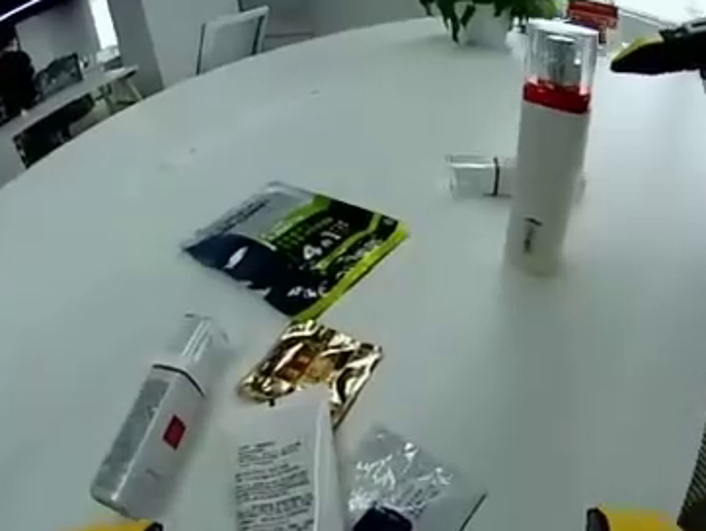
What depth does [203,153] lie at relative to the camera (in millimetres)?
506

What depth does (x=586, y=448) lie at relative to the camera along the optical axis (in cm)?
16.8

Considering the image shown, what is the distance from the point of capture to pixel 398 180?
380 mm

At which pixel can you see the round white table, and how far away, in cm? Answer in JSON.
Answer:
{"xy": [125, 174], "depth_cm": 51.1}

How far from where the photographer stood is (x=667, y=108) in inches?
23.91

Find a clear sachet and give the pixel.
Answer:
(402, 506)

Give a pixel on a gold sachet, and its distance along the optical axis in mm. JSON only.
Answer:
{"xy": [313, 360], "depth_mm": 230}

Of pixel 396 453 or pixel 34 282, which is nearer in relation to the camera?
pixel 396 453

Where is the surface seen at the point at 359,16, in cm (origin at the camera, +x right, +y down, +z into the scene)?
(3.3, -184.1, 262.7)

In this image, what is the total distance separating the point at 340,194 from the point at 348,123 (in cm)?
18.4

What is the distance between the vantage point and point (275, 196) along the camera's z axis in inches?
14.90

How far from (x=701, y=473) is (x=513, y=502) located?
0.381 ft

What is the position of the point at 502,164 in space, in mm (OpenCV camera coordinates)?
(126, -90, 332)

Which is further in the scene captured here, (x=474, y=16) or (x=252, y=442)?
(x=474, y=16)

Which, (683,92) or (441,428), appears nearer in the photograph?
(441,428)

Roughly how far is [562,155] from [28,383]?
406mm

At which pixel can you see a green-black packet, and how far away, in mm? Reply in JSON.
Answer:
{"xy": [299, 243], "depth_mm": 314}

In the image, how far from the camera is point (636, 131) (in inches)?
18.98

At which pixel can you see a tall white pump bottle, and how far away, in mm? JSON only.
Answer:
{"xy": [547, 155], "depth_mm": 213}

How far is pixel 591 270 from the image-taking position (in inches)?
10.42

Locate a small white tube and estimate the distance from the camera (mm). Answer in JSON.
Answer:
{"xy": [478, 174], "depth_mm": 338}

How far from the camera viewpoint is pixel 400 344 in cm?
23.4

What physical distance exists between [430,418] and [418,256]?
5.05 inches
